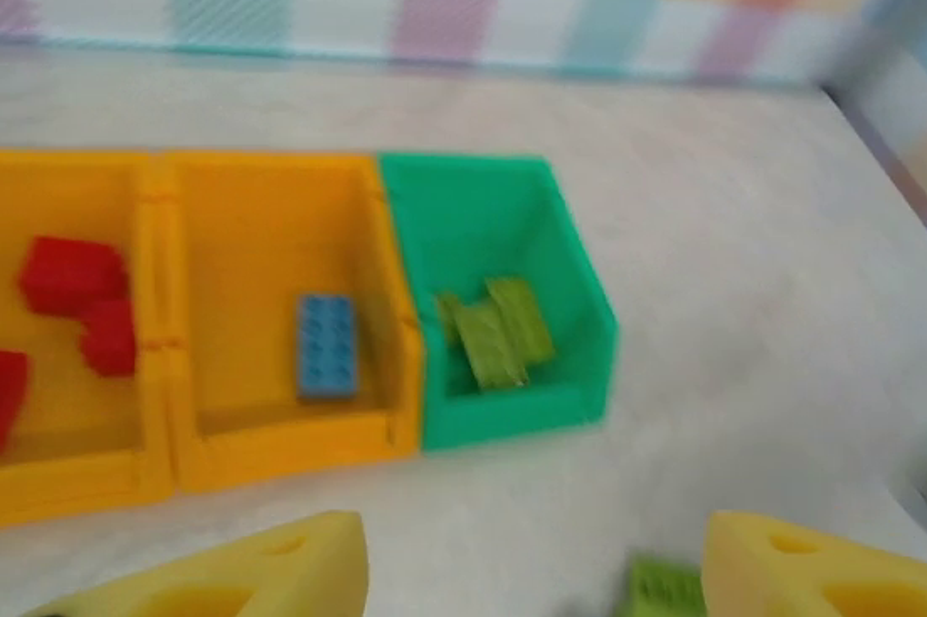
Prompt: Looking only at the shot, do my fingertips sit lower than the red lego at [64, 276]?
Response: yes

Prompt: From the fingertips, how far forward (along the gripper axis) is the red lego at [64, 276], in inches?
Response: 9.9 inches

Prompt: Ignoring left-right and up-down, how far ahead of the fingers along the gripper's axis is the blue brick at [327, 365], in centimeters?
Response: 26.0 centimeters

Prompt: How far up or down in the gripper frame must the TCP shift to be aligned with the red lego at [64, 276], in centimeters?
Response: 7.2 centimeters down

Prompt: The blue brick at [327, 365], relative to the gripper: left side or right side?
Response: left

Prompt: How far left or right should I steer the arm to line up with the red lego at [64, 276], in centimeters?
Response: 24.9 centimeters to the left

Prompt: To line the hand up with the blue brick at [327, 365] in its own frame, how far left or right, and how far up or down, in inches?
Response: 4.6 inches to the left, 5.2 inches down

